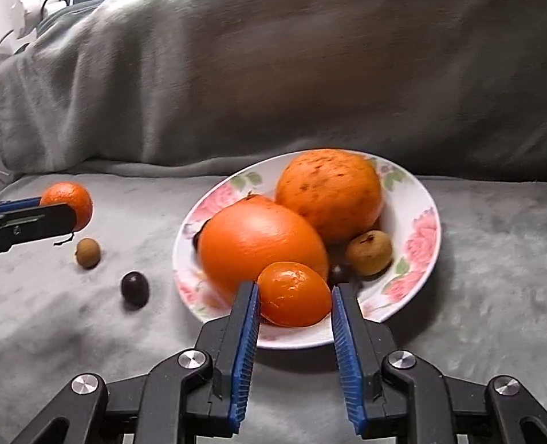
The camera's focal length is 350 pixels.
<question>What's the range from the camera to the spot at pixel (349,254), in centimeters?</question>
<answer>21.1cm</answer>
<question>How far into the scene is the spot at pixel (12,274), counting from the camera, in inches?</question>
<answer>12.1in</answer>
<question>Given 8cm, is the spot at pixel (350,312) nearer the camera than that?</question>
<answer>No</answer>
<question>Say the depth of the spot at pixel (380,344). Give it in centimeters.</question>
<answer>8.7cm</answer>
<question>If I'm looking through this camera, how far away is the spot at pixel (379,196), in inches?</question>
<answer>8.5in</answer>
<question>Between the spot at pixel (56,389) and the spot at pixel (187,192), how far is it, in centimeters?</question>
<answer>22.1cm</answer>
